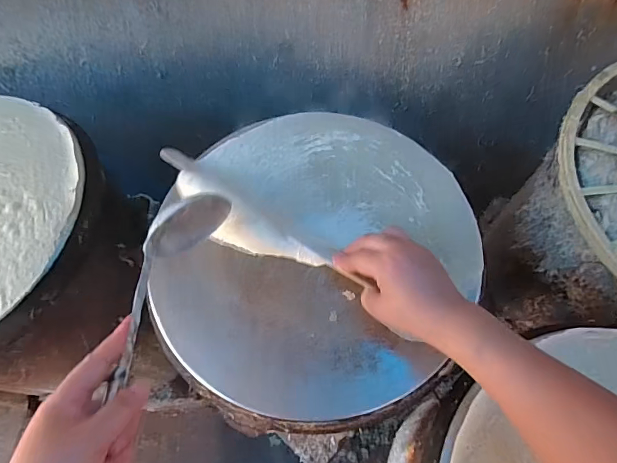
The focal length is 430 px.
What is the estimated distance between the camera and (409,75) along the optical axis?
2.800ft

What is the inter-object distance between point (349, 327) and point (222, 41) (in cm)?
56.9

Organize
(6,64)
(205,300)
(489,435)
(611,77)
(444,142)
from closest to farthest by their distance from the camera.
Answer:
(489,435) → (205,300) → (611,77) → (6,64) → (444,142)

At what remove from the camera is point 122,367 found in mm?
330

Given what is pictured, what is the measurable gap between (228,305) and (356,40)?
1.849 feet

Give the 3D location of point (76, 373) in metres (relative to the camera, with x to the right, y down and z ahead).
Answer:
(-0.168, 0.103, 0.308)

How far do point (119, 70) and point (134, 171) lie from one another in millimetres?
225

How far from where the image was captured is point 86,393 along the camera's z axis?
1.010ft

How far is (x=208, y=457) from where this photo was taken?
45.67 inches

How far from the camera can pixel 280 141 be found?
0.56 metres

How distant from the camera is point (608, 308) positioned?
0.55m

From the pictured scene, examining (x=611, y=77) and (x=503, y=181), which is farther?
(x=503, y=181)

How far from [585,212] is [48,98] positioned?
868 millimetres

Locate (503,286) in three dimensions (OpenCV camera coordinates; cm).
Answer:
(37.5, 10.7, 82.3)

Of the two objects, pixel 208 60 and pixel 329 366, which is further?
pixel 208 60

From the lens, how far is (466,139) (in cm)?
98.4

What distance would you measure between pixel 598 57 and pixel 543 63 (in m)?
0.09

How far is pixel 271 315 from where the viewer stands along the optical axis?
0.45 meters

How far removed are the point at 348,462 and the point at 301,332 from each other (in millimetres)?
844

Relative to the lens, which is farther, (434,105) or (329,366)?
(434,105)

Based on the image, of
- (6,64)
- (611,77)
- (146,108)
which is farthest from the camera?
(146,108)

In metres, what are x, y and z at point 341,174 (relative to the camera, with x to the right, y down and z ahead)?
(0.041, -0.071, 0.530)

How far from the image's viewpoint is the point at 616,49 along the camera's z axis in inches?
29.42
